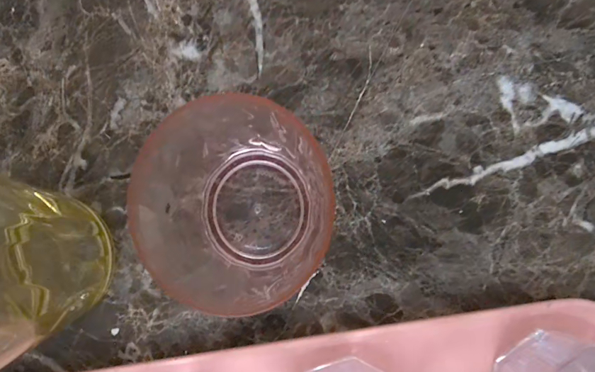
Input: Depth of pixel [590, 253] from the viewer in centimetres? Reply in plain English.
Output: About 23.6 centimeters from the camera.
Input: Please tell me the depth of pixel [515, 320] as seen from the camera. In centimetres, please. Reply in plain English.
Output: It's 22.7 centimeters away.
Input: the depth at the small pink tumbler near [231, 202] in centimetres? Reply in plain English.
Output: I'd estimate 24.7 centimeters.
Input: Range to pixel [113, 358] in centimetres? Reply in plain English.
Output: Estimated at 24.5 centimeters.
